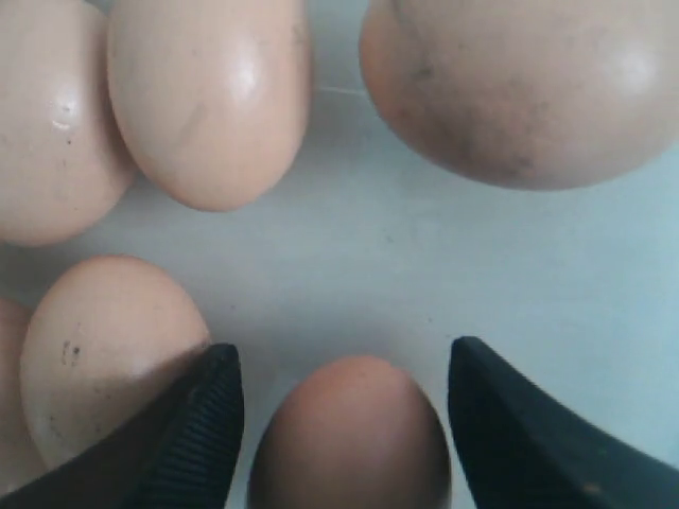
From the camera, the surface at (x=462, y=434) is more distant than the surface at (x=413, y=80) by 3.0 cm.
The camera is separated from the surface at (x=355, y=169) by 13.5 cm.
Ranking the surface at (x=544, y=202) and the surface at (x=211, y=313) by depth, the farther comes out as the surface at (x=211, y=313).
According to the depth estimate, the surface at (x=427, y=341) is 13.6 cm from the camera.
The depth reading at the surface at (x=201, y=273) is 14.9 cm.
